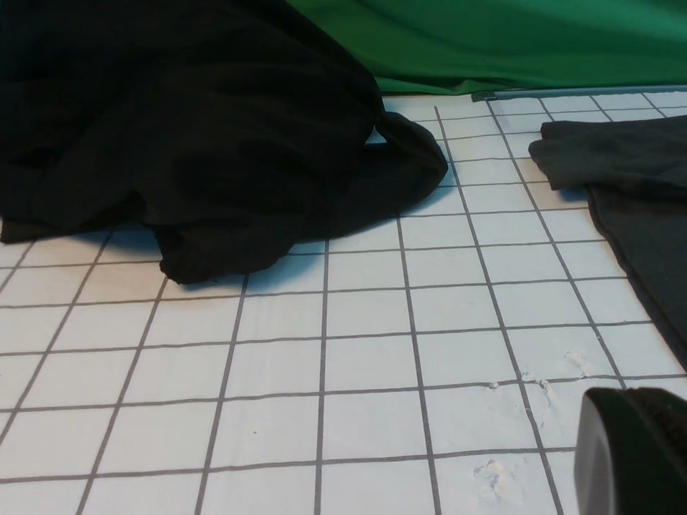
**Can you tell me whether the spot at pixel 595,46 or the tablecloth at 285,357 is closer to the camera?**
tablecloth at 285,357

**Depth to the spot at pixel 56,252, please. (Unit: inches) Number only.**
16.8

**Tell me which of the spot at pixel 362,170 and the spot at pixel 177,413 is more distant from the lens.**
spot at pixel 362,170

